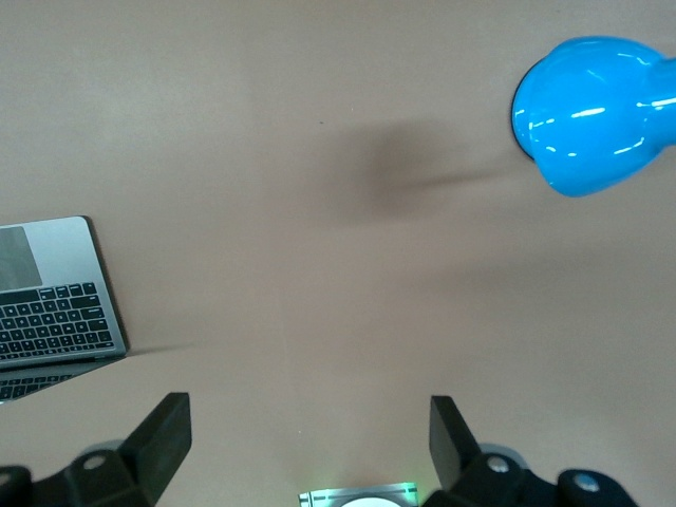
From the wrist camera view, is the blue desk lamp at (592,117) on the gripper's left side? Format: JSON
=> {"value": false}
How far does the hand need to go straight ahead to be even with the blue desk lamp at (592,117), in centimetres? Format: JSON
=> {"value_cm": 13.7}
